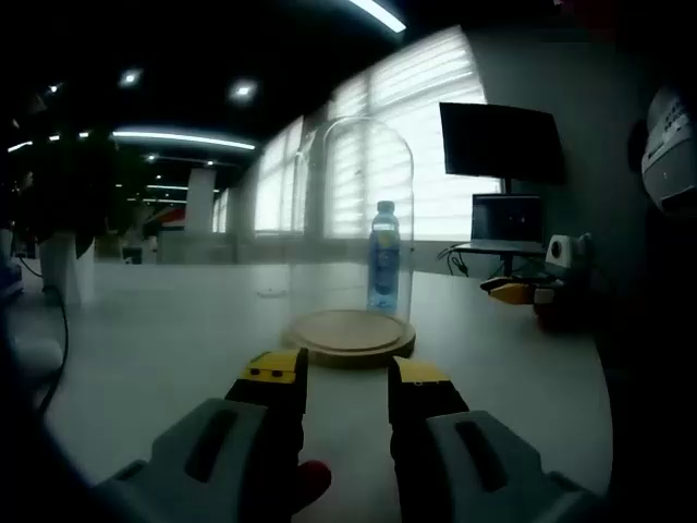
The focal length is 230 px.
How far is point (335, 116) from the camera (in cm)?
242.3
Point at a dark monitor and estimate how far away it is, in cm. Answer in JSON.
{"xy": [490, 141], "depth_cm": 82.5}
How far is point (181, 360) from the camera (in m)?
0.17
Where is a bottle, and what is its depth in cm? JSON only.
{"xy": [383, 264], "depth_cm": 26.0}
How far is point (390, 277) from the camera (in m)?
0.26
